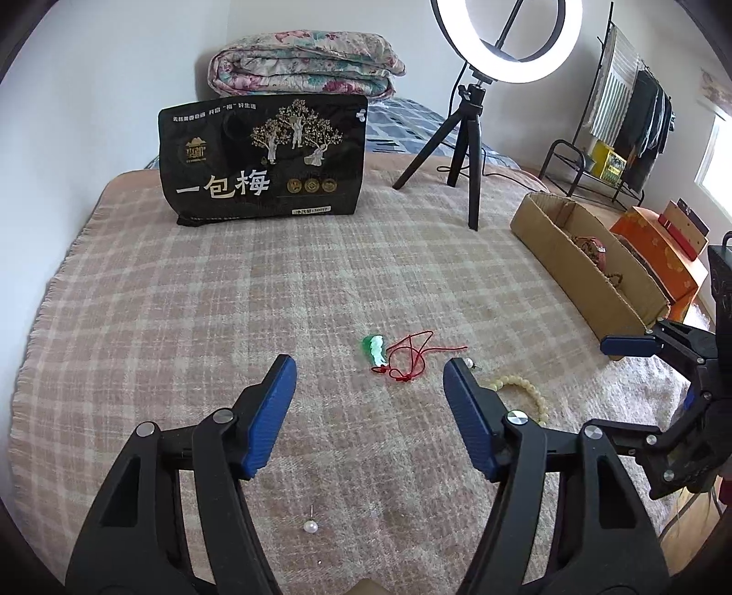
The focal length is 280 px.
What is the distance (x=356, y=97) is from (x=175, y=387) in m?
0.314

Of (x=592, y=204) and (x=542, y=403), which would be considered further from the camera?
(x=592, y=204)

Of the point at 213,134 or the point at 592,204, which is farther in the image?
the point at 592,204

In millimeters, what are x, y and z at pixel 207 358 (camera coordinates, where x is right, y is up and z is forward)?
(-121, -53, 185)

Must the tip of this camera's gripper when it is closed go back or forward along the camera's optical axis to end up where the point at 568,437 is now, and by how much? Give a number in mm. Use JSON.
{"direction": "back", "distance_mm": 69}

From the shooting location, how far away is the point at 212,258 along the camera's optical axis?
0.256 m

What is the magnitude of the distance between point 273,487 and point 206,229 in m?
0.276

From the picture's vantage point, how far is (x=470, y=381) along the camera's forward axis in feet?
0.304

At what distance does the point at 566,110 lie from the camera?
147.4 centimetres

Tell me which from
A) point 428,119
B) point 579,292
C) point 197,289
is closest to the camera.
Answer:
point 197,289

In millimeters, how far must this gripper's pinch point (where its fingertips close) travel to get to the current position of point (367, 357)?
82

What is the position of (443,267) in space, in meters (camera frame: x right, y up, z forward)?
(0.083, 0.022, 0.295)

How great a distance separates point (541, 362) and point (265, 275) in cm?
27.3

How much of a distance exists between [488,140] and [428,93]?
23.39 inches

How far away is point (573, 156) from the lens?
148.9 centimetres

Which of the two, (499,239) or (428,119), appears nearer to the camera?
(499,239)

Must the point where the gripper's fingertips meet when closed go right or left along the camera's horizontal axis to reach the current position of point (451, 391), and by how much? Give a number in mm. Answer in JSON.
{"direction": "right", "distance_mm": 34}

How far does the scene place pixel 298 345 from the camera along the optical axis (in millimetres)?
208

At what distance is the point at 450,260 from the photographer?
30.7 centimetres

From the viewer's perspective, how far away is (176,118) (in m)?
0.208

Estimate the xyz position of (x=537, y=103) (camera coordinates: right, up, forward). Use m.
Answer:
(1.250, 1.353, 1.445)

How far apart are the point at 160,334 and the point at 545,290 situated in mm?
408

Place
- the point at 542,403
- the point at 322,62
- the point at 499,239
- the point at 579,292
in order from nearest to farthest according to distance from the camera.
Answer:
the point at 542,403 → the point at 579,292 → the point at 499,239 → the point at 322,62

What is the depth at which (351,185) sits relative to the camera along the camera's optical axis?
30.9 centimetres

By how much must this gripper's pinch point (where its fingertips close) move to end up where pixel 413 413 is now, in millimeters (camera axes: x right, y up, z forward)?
(34, -53, 53)

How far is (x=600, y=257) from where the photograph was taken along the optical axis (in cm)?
29.0

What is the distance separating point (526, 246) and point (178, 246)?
1.473 ft
